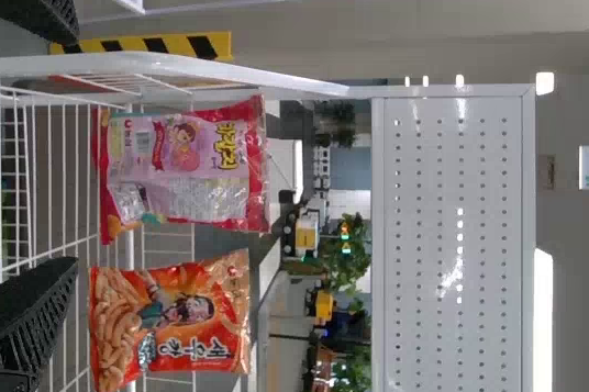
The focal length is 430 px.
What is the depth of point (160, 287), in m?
0.552
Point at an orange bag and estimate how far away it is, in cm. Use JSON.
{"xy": [188, 308], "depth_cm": 54.5}
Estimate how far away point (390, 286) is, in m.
0.548
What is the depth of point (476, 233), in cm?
52.8
